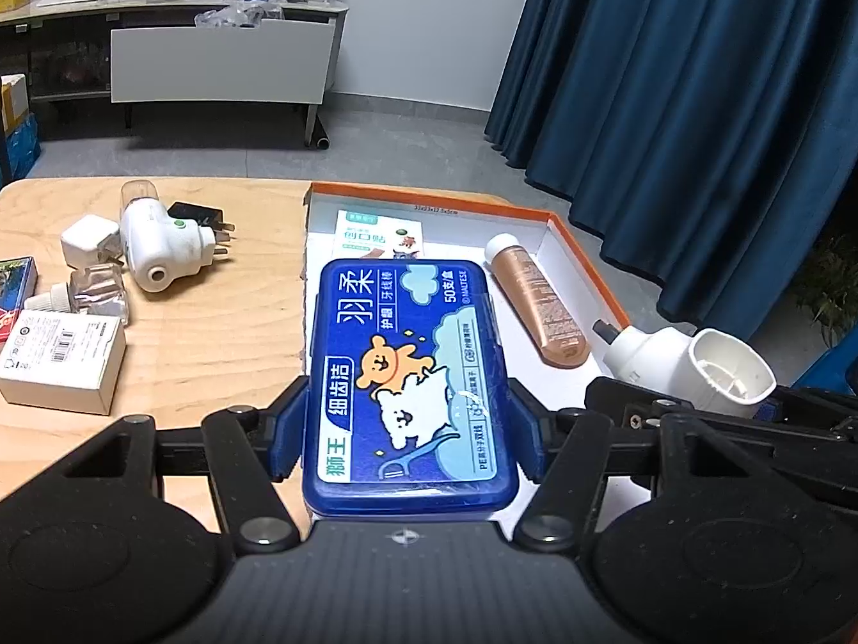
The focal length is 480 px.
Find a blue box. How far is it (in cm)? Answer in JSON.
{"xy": [408, 397], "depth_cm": 13.2}
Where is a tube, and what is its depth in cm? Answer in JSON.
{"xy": [557, 337], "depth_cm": 35.8}
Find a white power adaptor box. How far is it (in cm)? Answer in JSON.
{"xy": [59, 360], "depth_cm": 22.1}
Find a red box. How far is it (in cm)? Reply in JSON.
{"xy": [6, 290], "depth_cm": 25.3}
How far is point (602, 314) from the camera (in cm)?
36.4
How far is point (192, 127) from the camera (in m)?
1.416
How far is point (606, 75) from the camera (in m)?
1.333
